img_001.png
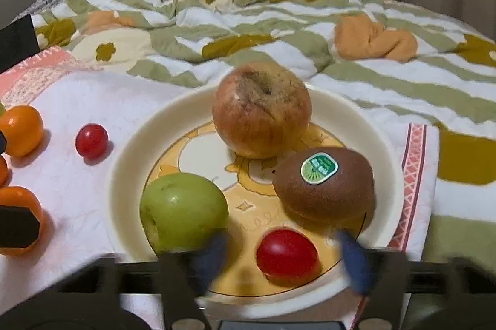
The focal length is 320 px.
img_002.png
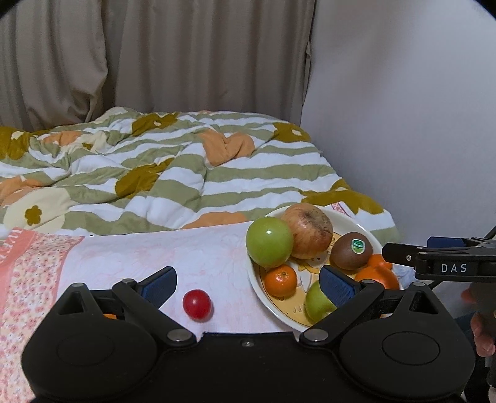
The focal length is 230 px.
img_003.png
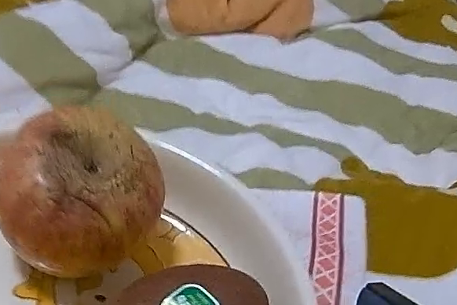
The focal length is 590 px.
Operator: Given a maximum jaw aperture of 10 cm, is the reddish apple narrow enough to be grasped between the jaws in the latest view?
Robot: Yes.
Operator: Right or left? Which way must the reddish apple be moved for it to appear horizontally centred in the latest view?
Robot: right
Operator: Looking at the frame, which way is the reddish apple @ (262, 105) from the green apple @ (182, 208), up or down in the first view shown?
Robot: up
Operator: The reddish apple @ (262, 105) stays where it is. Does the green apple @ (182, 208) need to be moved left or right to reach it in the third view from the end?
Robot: right
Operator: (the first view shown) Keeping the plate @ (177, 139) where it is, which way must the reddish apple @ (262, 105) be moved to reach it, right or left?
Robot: left
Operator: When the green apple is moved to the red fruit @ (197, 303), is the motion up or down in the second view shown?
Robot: down
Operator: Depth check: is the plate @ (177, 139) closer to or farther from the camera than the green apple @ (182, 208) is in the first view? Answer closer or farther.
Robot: farther
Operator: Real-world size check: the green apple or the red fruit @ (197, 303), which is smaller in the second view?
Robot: red fruit
